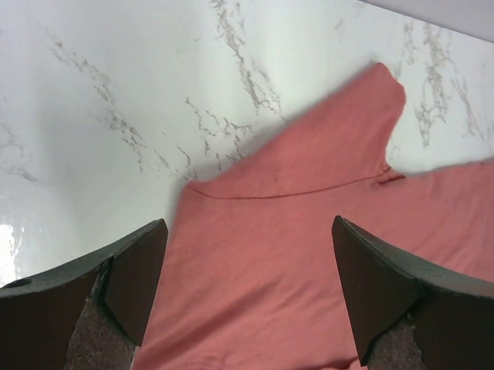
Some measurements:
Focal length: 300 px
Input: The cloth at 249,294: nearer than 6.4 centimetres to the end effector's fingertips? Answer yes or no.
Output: No.
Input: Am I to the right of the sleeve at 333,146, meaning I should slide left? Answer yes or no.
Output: No.
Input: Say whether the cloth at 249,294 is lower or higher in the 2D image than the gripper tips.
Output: Lower.
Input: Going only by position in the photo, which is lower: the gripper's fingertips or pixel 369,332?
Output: Pixel 369,332.
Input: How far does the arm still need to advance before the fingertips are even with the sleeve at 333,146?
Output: 11.4 centimetres.
